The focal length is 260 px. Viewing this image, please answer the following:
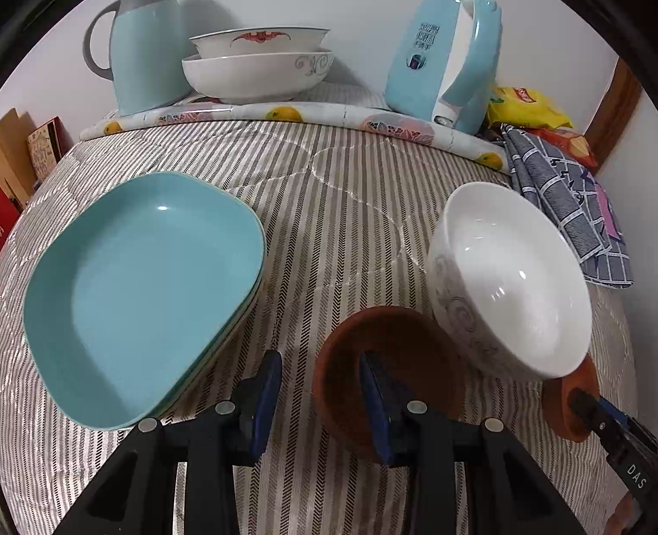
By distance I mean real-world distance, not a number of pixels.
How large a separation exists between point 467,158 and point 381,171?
0.135 m

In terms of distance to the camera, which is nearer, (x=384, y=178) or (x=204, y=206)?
(x=204, y=206)

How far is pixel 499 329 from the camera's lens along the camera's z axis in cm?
15.4

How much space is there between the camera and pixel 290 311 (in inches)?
5.69

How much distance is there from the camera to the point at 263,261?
11.4cm

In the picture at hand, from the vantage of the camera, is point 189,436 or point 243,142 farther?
point 243,142

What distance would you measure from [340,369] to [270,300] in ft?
0.191

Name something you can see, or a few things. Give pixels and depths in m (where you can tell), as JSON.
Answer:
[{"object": "blue kettle", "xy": [444, 59]}, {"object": "white bowl", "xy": [513, 280], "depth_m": 0.157}, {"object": "teal jug", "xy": [146, 49]}]

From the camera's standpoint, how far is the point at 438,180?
23.7 cm

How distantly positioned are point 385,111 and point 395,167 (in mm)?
78

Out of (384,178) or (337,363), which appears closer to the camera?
(337,363)

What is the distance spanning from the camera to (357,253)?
0.172m

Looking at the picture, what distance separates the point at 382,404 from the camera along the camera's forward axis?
76 millimetres

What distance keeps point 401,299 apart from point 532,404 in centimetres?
12.9

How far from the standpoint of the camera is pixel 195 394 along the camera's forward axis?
0.111 metres

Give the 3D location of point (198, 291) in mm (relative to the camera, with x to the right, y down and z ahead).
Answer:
(-70, 12, 130)

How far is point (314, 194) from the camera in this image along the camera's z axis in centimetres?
19.8

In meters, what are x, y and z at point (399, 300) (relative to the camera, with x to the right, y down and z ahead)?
(0.043, 0.020, 0.158)
